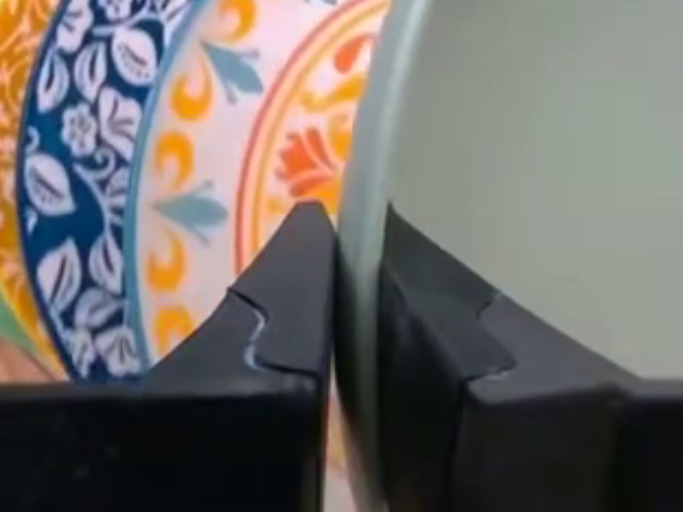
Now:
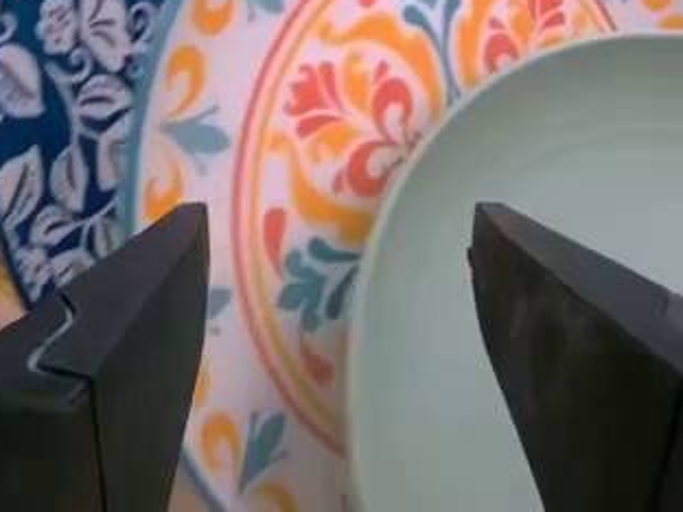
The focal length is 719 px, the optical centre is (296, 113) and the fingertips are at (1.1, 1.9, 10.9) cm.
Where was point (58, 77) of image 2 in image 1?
[86, 176]
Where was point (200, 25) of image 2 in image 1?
[181, 112]
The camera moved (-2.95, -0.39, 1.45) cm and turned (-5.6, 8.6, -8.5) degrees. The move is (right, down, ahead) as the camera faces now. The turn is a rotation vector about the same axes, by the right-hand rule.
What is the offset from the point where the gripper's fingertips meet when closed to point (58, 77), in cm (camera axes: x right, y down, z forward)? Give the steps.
Match in image 1: (86, 176)
Lens distortion: small
Corrected for the turn = (86, 176) rotated by (5.6, -8.6, 8.5) degrees = (-39, 65)
Disparity in x = -39 - 58 = -97 px
Pixels from centre = -39 - 296 = -335 px
Depth = (focal length * move right - pixels from centre * move ahead) / disparity = (719 * (-2.95) - (-335) * 1.45) / (-97) = (-2121.05 - (-485.75)) / (-97) = -1635.3 / (-97) = 16.9 cm
Right of the camera = (x - centre x) * depth / focal length = (58 - 296) * 16.9 / 719 = -5.6 cm
Down from the camera = (y - centre y) * depth / focal length = (77 - 113) * 16.9 / 719 = -0.8 cm
Offset = (right, down, depth) - fingertips = (-5.6, -0.8, 16.9) - (1.1, 1.9, 10.9) = (-6.7, -2.7, 6.0) cm
Between the fingers? no
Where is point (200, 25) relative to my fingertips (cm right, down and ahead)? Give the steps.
Match in image 1: (181, 112)
Lens distortion: small
Corrected for the turn = (181, 112) rotated by (5.6, -8.6, 8.5) degrees = (73, 14)
Disparity in x = 73 - 200 = -127 px
Pixels from centre = 73 - 296 = -223 px
Depth = (focal length * move right - pixels from centre * move ahead) / disparity = (719 * (-2.95) - (-223) * 1.45) / (-127) = (-2121.05 - (-323.35)) / (-127) = -1797.7 / (-127) = 14.2 cm
Right of the camera = (x - centre x) * depth / focal length = (200 - 296) * 14.2 / 719 = -1.9 cm
Down from the camera = (y - centre y) * depth / focal length = (25 - 113) * 14.2 / 719 = -1.7 cm
Offset = (right, down, depth) - fingertips = (-1.9, -1.7, 14.2) - (1.1, 1.9, 10.9) = (-3.0, -3.6, 3.3) cm
Between the fingers? no
